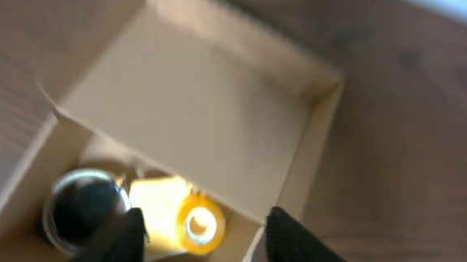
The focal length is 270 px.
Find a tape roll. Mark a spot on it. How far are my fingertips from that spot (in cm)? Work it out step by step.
Where the fingertips would meet: pixel (204, 229), depth ≈ 9.5 cm
Tape roll: pixel (200, 218), depth ≈ 27.3 cm
Forward = object depth - fingertip depth = 27.3 - 9.5 = 17.8 cm
Right of the fingertips ≈ -0.4 cm
Down from the fingertips ≈ 5.5 cm
Straight-line distance = sqrt(forward^2 + right^2 + down^2) = sqrt(17.8^2 + (-0.4)^2 + 5.5^2) = 18.6 cm
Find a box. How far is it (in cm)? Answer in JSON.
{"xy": [191, 96], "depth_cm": 23.4}
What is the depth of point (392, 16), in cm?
33.8
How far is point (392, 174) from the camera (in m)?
0.327
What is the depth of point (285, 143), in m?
0.236
